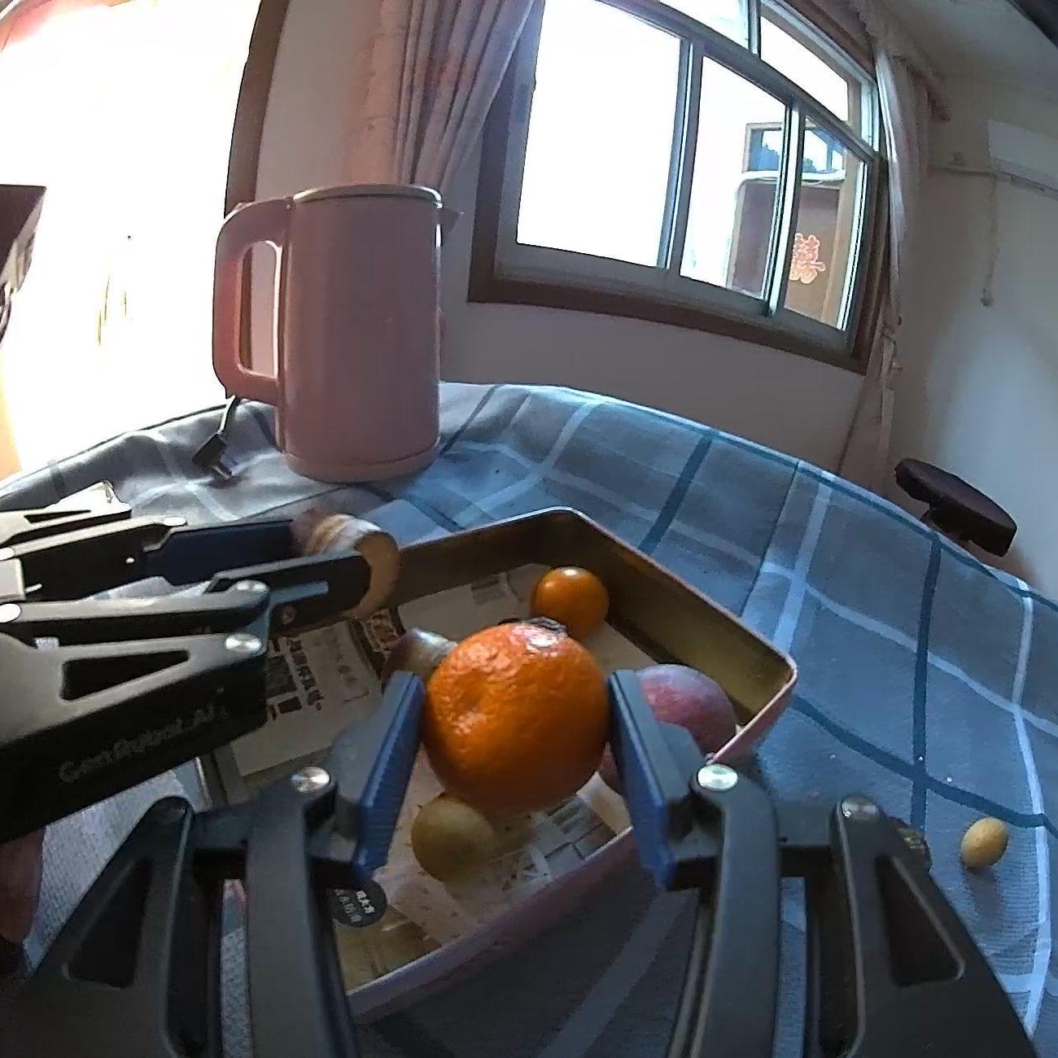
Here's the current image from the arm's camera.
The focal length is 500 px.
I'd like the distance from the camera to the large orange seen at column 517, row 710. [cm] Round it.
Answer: Around 10 cm.
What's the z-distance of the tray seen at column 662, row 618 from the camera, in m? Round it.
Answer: Roughly 0.22 m from the viewpoint.
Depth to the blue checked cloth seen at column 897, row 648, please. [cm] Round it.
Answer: Somewhere near 24 cm.
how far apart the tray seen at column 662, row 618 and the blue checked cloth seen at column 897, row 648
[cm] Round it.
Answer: roughly 18 cm
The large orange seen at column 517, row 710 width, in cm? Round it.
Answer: Close to 4 cm.
